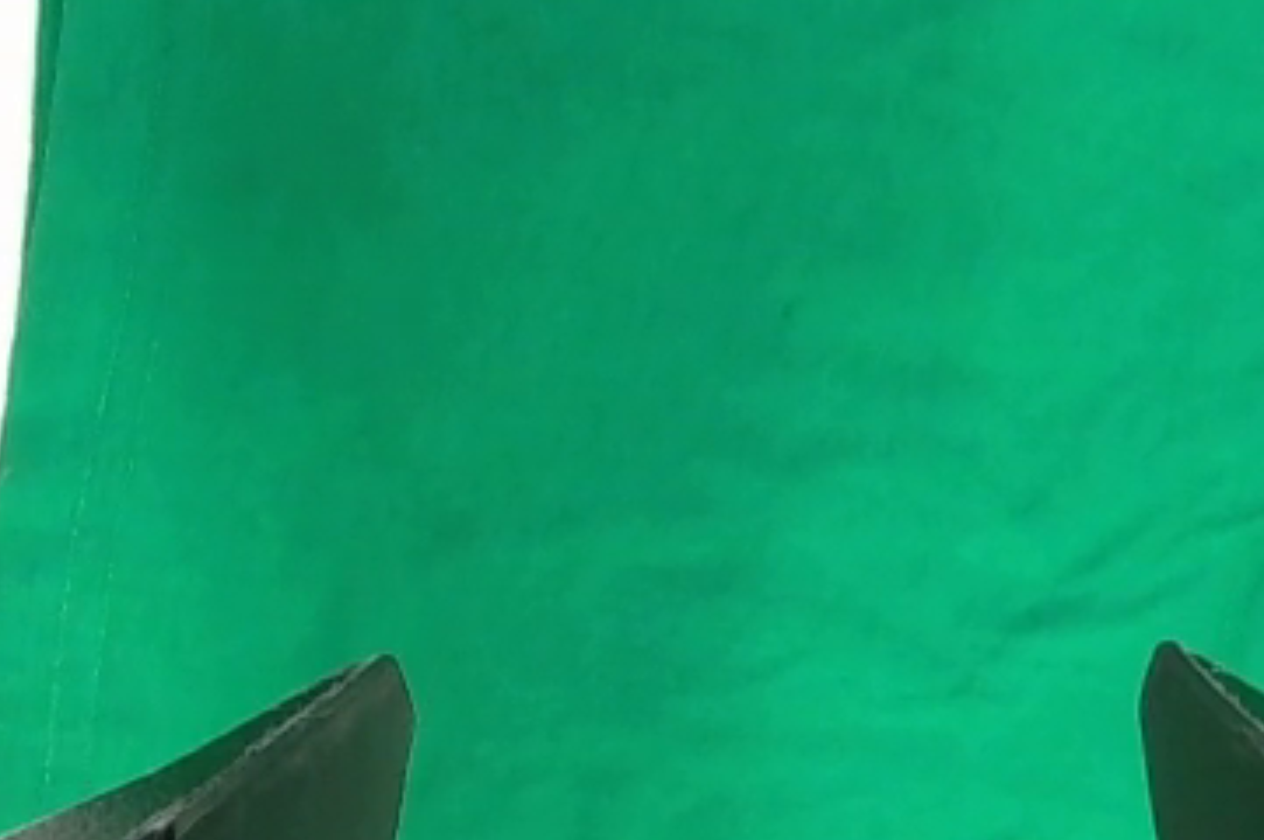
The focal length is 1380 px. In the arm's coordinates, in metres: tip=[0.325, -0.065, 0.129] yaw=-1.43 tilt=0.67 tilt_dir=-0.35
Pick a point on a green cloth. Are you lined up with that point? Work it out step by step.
Green cloth: at (768, 218)
Going straight down, the gripper lands at: (548, 440)
Error right in the image ≈ 0.043 m
Error up in the image ≈ 0.038 m
Image right, in the arm's axes = (cos(yaw), sin(yaw)) = (cos(-1.43), sin(-1.43)) = (0.140, -0.990)
Image up, in the arm's axes = (-sin(yaw), cos(yaw)) = (0.990, 0.140)
Move = error right × image right + error up × image up = 0.043 × (0.140, -0.990) + 0.038 × (0.990, 0.140) = (0.044, -0.037) m
New position = tip + move = (0.325, -0.065) + (0.044, -0.037) = (0.369, -0.102) m
Distance to move = √(0.044² + (-0.037)²) = 0.057 m
Lined up (within 0.02 m)? 0.057 ≥ 0.02, so no
